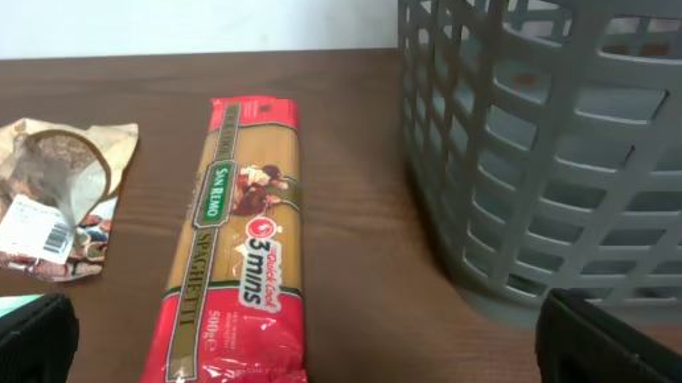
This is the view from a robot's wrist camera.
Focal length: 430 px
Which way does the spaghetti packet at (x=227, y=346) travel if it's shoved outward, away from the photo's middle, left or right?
Left.
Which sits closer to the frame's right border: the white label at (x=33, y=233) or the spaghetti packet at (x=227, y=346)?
The spaghetti packet.
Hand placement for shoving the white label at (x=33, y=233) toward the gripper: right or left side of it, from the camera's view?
Left.
